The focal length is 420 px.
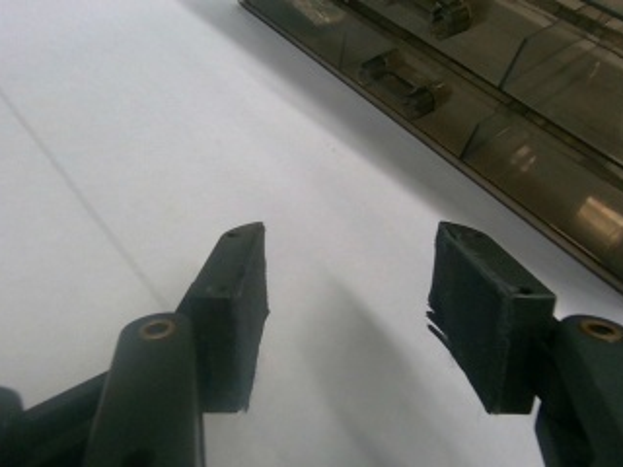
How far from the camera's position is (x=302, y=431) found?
0.112 metres

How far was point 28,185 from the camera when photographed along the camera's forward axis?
0.150 metres

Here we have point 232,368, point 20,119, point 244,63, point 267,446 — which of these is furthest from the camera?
point 244,63

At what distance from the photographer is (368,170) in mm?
167

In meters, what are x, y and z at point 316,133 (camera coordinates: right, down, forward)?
(0.002, -0.042, 0.176)

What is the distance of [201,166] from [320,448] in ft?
0.348

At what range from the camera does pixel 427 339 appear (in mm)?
129

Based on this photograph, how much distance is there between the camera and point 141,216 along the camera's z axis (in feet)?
0.480

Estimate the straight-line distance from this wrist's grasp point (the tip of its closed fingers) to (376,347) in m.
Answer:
0.033

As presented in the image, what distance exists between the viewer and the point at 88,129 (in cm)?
16.8

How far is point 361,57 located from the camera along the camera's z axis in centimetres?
18.1

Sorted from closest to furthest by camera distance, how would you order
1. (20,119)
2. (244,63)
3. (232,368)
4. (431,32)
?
(232,368), (431,32), (20,119), (244,63)

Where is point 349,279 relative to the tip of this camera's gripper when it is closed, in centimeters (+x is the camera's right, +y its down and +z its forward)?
(0.3, 0.9, 2.6)

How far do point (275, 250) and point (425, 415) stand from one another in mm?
68

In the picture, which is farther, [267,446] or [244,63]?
[244,63]

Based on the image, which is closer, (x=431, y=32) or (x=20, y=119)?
(x=431, y=32)

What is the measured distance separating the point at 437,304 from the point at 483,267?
24 mm

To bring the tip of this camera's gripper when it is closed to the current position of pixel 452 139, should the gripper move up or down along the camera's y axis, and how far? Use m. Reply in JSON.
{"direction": "up", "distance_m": 0.043}

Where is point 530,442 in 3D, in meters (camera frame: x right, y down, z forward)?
(0.060, 0.057, 0.114)

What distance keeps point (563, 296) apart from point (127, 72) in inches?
7.79

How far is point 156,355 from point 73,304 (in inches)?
3.24

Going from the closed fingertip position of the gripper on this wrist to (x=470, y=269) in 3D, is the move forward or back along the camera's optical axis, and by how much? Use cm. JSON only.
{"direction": "back", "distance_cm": 2.9}

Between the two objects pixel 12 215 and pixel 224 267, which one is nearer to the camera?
pixel 224 267

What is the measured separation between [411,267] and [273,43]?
136 mm

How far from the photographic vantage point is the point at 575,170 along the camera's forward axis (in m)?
0.135

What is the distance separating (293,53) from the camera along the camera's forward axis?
207 millimetres

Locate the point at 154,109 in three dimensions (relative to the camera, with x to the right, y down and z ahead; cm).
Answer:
(-6.6, -5.2, 17.7)
